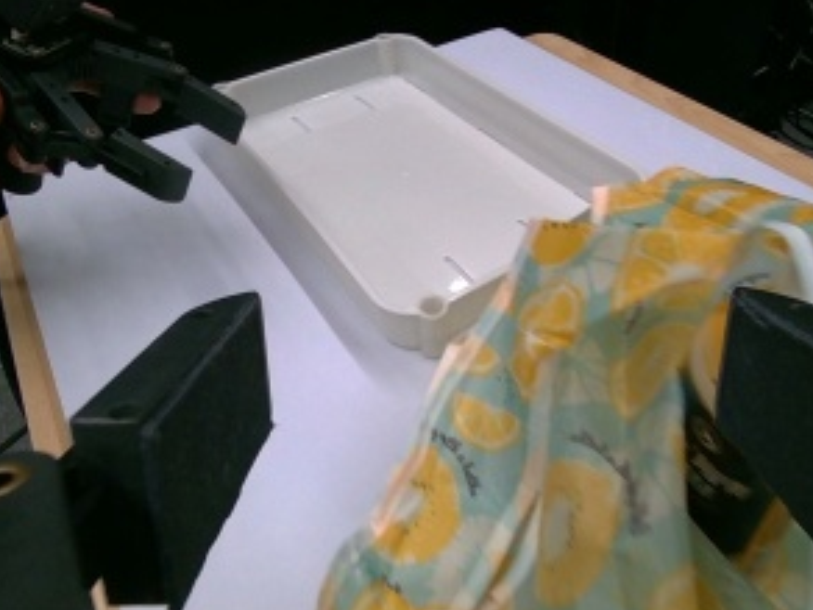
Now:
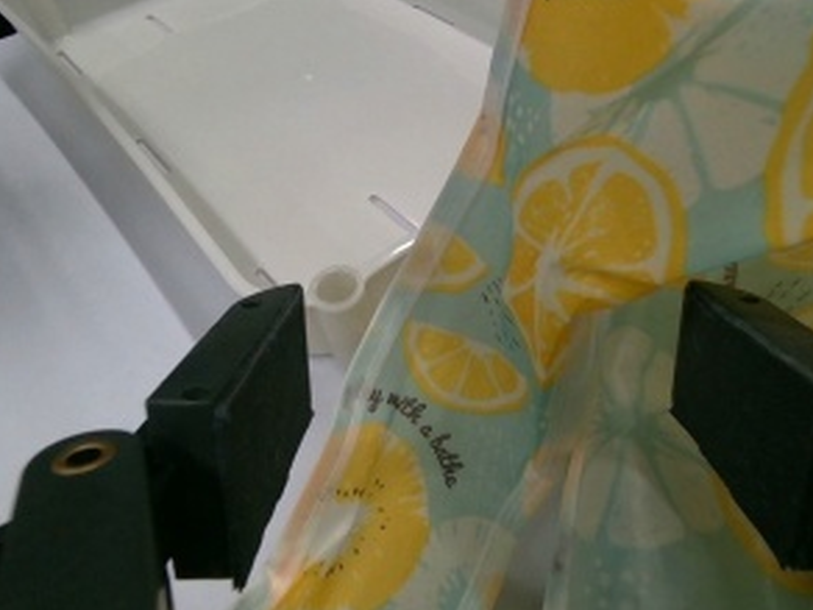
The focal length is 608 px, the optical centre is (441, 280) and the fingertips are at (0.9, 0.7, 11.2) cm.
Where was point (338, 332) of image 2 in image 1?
[429, 332]
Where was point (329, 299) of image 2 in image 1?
[428, 312]
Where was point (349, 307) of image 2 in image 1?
[438, 318]
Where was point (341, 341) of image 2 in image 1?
[430, 338]
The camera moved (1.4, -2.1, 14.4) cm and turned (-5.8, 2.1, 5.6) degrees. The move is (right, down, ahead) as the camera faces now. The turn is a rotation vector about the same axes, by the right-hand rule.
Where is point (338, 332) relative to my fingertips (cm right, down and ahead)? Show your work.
In image 1: (429, 332)
Lens distortion: small
With the camera's turn undone = (429, 332) rotated by (5.8, -2.1, -5.6) degrees = (409, 272)
Parallax in x = 409 - 338 = 71 px
Pixels from centre = 409 - 441 = -32 px
Depth = (focal length * move right - pixels from centre * move ahead) / parallax = (608 * 1.4 - (-32) * 14.4) / 71 = (851.2 - (-460.8)) / 71 = 1312 / 71 = 18.5 cm
Right of the camera = (x - centre x) * depth / focal length = (338 - 441) * 18.5 / 608 = -3.1 cm
Down from the camera = (y - centre y) * depth / focal length = (332 - 280) * 18.5 / 608 = 1.6 cm
Offset = (right, down, depth) - fingertips = (-3.1, 1.6, 18.5) - (0.9, 0.7, 11.2) = (-4.0, 0.9, 7.3) cm
If I closed now, would that point be between the fingertips? no
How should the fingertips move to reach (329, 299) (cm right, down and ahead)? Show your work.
In image 1: (428, 312)
Lens distortion: small
With the camera's turn undone = (428, 312) rotated by (5.8, -2.1, -5.6) degrees = (406, 253)
Parallax in x = 406 - 329 = 77 px
Pixels from centre = 406 - 441 = -35 px
Depth = (focal length * move right - pixels from centre * move ahead) / parallax = (608 * 1.4 - (-35) * 14.4) / 77 = (851.2 - (-504)) / 77 = 1355.2 / 77 = 17.6 cm
Right of the camera = (x - centre x) * depth / focal length = (329 - 441) * 17.6 / 608 = -3.2 cm
Down from the camera = (y - centre y) * depth / focal length = (299 - 280) * 17.6 / 608 = 0.6 cm
Offset = (right, down, depth) - fingertips = (-3.2, 0.6, 17.6) - (0.9, 0.7, 11.2) = (-4.1, -0.1, 6.4) cm
If I closed now, would that point be between the fingertips? no
